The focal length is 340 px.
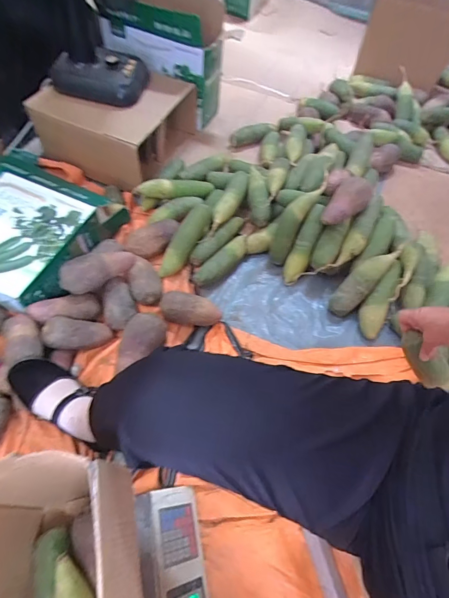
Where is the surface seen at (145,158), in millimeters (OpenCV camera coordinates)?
(-242, -432, 1054)

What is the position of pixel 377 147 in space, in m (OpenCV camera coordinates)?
(0.506, -0.503, 1.136)

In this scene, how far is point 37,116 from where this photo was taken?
94.8 cm

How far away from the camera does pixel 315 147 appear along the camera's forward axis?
1.188 meters

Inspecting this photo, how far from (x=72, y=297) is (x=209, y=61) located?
0.831 metres

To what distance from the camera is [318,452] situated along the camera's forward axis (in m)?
0.327

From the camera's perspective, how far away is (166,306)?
77.2 cm

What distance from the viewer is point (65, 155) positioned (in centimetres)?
103.5

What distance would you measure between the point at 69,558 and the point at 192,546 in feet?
0.730

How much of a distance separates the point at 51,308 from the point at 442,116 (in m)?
1.531

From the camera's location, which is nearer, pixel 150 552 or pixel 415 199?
pixel 150 552

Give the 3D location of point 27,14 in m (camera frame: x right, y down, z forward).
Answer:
(-0.518, -0.748, 0.901)

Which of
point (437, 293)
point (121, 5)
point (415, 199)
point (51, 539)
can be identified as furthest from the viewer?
point (415, 199)

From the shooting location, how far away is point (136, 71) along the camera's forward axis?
97.5cm

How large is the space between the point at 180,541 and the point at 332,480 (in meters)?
0.354

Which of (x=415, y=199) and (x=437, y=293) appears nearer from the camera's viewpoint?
(x=437, y=293)

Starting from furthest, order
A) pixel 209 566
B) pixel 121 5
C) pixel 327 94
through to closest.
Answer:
pixel 327 94 → pixel 121 5 → pixel 209 566

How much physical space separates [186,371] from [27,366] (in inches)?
17.25

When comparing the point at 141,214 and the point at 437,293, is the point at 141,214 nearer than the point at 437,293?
No

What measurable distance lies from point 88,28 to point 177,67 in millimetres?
261

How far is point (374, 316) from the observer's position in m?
0.811

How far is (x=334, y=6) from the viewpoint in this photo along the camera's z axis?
1.883 m

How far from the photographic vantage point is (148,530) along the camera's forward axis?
51.5cm
